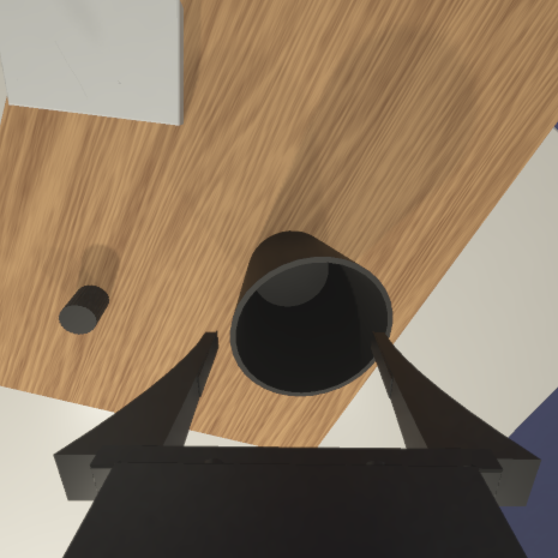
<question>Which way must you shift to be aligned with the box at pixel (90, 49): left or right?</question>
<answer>left</answer>
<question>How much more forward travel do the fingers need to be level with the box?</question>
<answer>~7.5cm</answer>
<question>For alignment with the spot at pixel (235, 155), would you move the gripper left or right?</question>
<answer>left</answer>
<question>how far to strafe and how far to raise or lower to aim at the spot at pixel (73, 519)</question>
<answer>21.1cm left, then 26.7cm down</answer>
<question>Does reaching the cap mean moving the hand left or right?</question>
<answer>left</answer>
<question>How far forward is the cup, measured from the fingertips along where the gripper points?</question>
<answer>~10.8cm</answer>
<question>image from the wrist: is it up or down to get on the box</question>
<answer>up</answer>
